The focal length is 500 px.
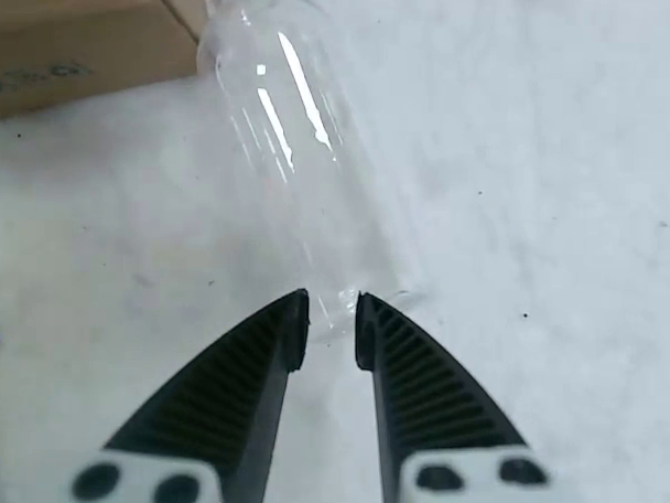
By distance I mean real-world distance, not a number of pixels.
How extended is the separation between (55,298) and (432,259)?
139 millimetres

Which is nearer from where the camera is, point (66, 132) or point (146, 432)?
point (146, 432)

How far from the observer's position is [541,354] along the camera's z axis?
18.1 centimetres

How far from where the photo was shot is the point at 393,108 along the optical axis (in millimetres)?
183

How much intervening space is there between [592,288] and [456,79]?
9.1cm

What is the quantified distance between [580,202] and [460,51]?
0.071 meters

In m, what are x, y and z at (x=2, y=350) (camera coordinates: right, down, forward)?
(-0.121, 0.036, 0.184)

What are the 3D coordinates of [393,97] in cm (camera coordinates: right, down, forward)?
(2.2, -5.7, 18.3)

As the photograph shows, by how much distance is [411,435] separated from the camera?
8.9cm

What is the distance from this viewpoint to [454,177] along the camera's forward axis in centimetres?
18.2

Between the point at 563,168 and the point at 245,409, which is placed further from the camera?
the point at 563,168

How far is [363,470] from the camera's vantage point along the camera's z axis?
0.181 m

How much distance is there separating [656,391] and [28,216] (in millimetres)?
239

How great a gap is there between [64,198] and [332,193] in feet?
0.324

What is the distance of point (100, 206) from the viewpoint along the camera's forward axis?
186 mm

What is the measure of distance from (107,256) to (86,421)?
0.198 feet

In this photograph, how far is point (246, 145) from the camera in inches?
7.28

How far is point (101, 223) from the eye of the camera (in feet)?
0.609

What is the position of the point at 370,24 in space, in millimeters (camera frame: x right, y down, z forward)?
(13, -83, 183)

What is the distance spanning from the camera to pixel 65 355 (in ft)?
0.604

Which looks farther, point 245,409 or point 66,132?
point 66,132
